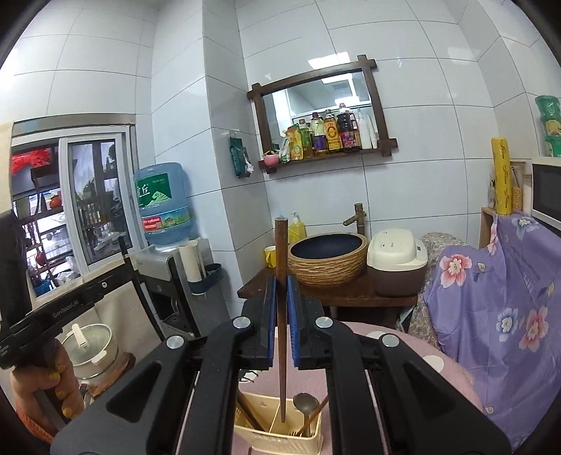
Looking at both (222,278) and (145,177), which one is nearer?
(145,177)

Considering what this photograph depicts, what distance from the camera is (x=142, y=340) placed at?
0.898 meters

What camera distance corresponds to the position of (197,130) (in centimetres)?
91.9

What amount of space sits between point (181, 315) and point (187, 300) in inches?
4.43

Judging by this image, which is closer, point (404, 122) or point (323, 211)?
point (404, 122)

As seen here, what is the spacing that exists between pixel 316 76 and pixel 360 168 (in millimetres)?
561

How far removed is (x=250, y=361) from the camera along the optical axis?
64mm

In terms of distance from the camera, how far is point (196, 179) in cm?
99.4

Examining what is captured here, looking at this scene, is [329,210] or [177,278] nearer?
[177,278]

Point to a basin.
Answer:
(328, 257)

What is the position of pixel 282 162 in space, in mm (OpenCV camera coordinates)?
(5, -339, 1128)

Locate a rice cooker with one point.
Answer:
[396, 261]

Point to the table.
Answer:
[416, 346]

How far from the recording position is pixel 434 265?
0.684 m

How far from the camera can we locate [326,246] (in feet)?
3.622

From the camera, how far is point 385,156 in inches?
38.47

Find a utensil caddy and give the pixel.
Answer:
(277,436)

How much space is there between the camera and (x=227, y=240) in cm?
100.8

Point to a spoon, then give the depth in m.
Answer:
(303, 403), 0.227 m

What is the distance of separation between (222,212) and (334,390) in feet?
3.206

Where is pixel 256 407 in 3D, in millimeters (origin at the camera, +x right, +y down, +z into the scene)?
(-43, 313, 270)

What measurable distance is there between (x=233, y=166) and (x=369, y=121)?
721 millimetres
